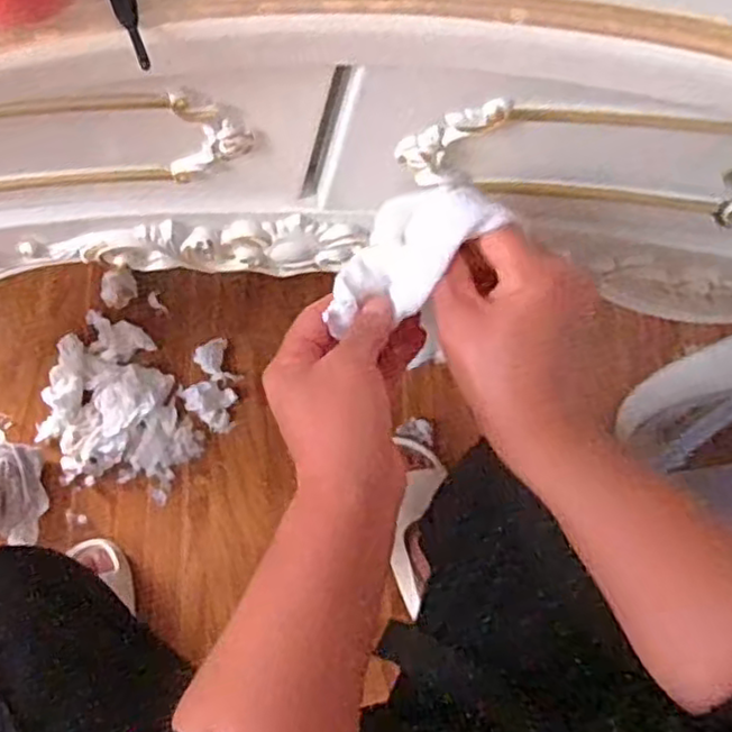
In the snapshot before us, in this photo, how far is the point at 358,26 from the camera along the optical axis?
0.974 ft

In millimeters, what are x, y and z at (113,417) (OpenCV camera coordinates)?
(-341, 68, 925)

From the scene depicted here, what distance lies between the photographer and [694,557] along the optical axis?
0.333 m

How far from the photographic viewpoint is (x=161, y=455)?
0.934 m

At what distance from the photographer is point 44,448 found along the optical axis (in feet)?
2.955

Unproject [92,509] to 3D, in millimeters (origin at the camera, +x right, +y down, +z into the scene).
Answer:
(-364, 189, 904)

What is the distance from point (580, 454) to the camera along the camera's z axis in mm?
351

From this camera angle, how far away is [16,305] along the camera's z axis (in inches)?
38.28

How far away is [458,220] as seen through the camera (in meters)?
0.377

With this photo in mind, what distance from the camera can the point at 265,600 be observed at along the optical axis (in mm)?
291

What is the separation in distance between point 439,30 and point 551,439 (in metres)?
0.179

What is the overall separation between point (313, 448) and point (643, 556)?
142 mm

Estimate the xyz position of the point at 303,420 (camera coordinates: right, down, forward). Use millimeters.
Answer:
(-32, 25, 336)

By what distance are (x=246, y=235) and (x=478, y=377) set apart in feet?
0.566

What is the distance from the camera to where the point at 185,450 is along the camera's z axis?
0.948 m

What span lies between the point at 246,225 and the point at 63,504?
2.030ft
